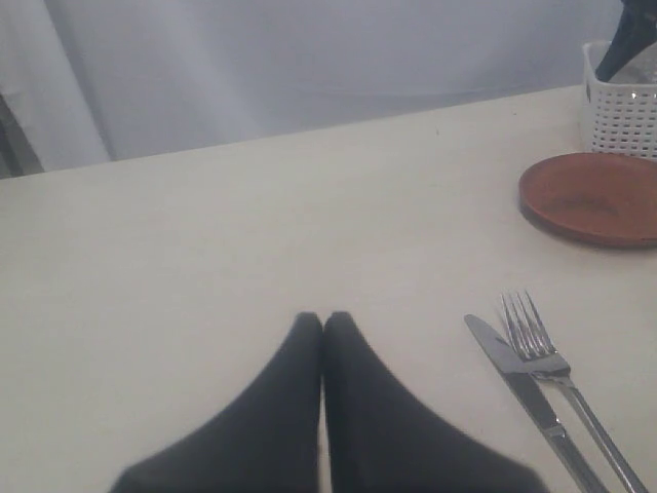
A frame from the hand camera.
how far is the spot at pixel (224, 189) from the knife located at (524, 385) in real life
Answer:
0.383 metres.
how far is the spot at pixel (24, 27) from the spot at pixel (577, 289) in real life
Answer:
0.706 metres.
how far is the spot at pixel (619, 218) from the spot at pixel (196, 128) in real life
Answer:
0.614 metres.
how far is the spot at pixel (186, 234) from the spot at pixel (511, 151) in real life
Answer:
0.364 metres.
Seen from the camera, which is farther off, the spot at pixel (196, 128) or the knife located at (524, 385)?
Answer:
The spot at pixel (196, 128).
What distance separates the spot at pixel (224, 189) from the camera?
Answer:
0.578 metres.
